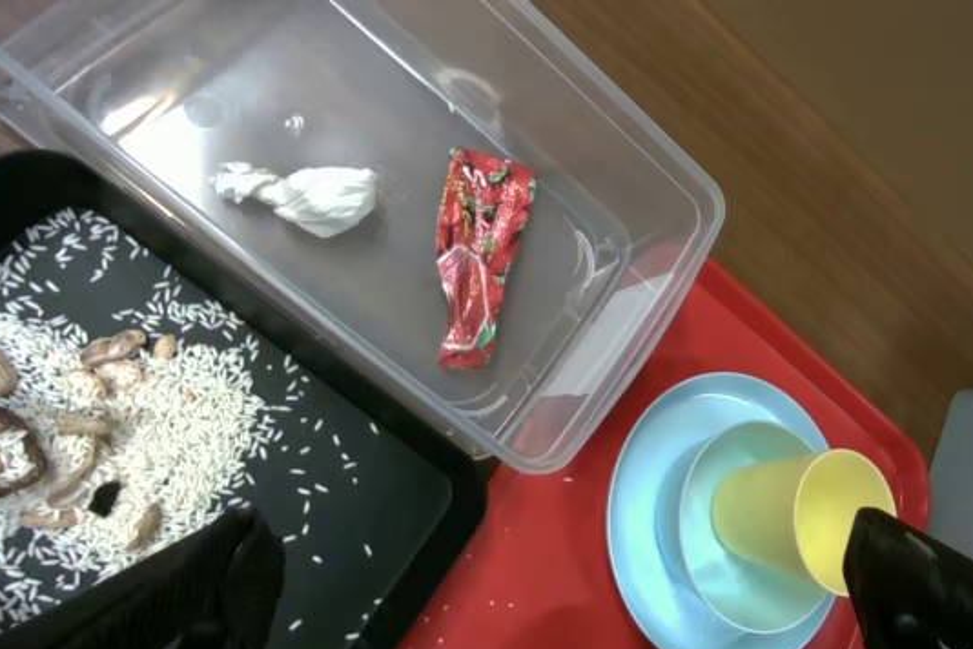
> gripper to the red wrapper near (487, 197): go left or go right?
Left for the red wrapper.
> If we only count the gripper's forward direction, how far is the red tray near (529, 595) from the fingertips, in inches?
Roughly 6in.
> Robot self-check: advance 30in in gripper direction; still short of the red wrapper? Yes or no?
No
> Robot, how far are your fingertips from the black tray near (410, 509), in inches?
Something like 10in.
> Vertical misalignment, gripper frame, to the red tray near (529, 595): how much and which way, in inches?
Approximately 8in down.
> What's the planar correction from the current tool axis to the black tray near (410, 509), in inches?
It's 3in left and 6in down.
